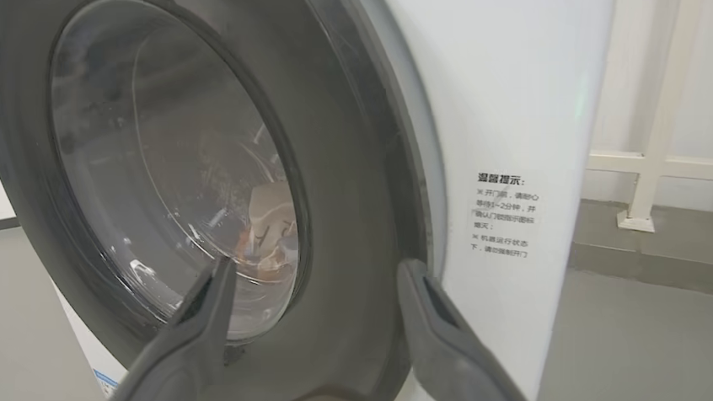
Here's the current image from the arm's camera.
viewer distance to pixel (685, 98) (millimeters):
848
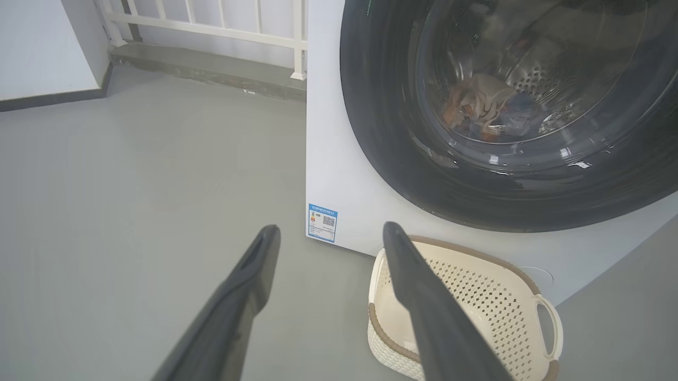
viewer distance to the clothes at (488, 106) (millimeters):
439
